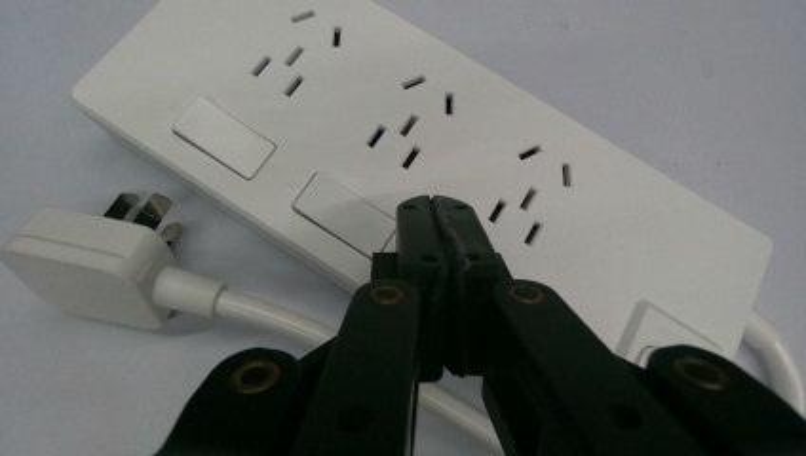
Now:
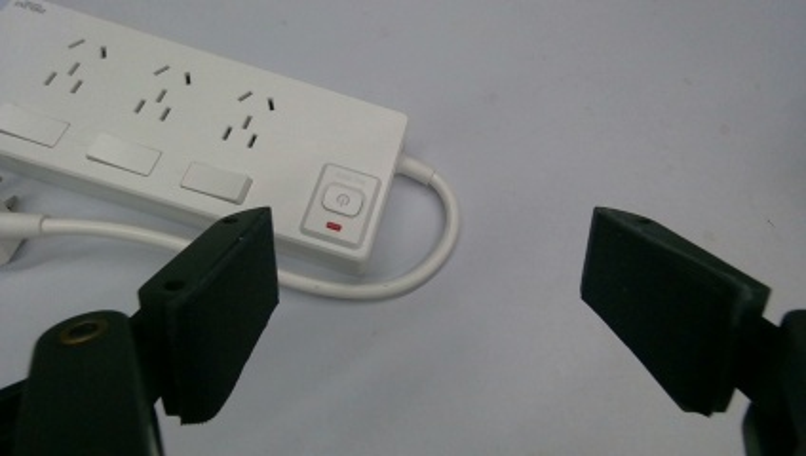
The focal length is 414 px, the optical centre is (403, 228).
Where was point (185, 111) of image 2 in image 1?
[439, 159]
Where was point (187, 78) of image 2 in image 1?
[448, 104]
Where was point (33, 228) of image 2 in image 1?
[205, 305]
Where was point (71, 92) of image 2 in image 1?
[285, 93]
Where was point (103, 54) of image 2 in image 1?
[336, 40]
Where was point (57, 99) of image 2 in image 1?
[266, 102]
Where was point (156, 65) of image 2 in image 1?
[407, 72]
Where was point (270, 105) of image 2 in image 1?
[565, 177]
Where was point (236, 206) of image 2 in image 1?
hidden
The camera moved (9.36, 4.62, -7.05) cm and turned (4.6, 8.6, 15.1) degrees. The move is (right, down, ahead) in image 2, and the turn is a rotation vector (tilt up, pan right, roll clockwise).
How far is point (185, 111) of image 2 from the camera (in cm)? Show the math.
Match in image 1: (439, 159)
Lens distortion: small
Corrected for the turn = (439, 159) rotated by (-4.6, -8.6, -15.1) degrees = (363, 194)
Shift in x = 363 − 185 = 178 px
Pixels from centre = 363 − 403 = -40 px
Depth = (focal length × move right − pixels from centre × move ahead) / shift = (414 × 9.36 − (-40) × (-7.05)) / 178 = (3875.04 − 282) / 178 = 3593.04 / 178 = 20.2 cm
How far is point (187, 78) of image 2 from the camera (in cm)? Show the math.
Match in image 1: (448, 104)
Lens distortion: small
Corrected for the turn = (448, 104) rotated by (-4.6, -8.6, -15.1) degrees = (357, 140)
Shift in x = 357 − 187 = 170 px
Pixels from centre = 357 − 403 = -46 px
Depth = (focal length × move right − pixels from centre × move ahead) / shift = (414 × 9.36 − (-46) × (-7.05)) / 170 = (3875.04 − 324.3) / 170 = 3550.74 / 170 = 20.9 cm
